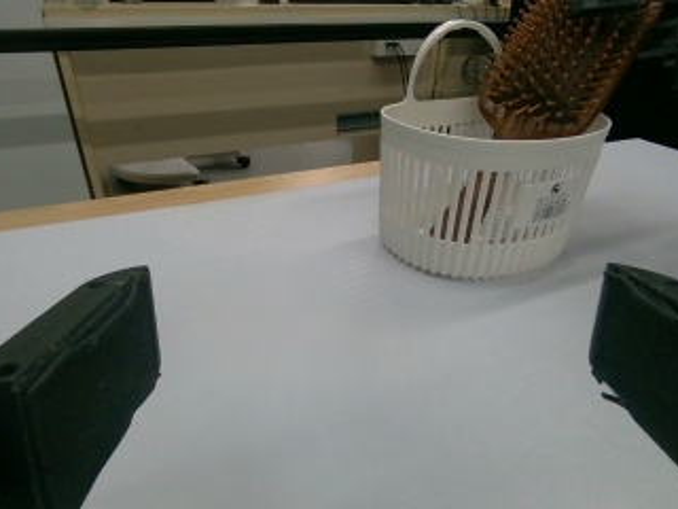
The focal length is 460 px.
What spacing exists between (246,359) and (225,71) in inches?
49.83

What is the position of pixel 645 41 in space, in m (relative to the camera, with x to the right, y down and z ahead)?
(0.203, -0.141, 0.309)

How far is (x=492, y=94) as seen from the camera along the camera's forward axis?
13.61 inches

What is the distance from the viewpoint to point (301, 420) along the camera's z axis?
214 mm

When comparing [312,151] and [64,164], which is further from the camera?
[312,151]

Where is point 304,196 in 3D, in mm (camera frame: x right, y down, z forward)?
(-34, -56, 443)

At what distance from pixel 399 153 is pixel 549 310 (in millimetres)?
139

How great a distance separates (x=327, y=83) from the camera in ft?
4.88

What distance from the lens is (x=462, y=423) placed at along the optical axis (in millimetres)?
216

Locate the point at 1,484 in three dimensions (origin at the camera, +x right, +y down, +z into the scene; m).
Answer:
(-0.045, 0.030, 0.059)

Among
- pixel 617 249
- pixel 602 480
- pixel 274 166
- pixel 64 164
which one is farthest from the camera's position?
pixel 274 166

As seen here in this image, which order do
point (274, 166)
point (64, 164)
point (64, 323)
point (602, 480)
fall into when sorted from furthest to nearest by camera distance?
point (274, 166) → point (64, 164) → point (602, 480) → point (64, 323)

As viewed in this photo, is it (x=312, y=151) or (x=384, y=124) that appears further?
(x=312, y=151)

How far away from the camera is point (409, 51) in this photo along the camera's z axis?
1522mm

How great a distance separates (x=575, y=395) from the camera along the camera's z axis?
233 millimetres

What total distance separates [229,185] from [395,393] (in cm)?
33.9

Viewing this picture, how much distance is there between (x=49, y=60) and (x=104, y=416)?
1353 mm

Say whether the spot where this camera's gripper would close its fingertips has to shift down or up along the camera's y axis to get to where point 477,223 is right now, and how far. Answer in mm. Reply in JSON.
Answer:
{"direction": "up", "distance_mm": 27}

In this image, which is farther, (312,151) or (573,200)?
(312,151)

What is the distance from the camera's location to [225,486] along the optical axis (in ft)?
0.60

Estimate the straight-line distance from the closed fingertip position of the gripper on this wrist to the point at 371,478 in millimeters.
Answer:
115

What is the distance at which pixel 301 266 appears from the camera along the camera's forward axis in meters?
0.33

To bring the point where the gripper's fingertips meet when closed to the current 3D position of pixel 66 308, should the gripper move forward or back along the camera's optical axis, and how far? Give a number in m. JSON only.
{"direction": "back", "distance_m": 0.041}

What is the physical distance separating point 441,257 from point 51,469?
27.8 centimetres

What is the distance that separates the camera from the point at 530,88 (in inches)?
13.00

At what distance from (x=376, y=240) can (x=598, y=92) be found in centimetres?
18.2

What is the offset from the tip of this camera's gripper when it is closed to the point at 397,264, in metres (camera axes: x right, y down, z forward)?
(0.036, -0.001, 0.225)
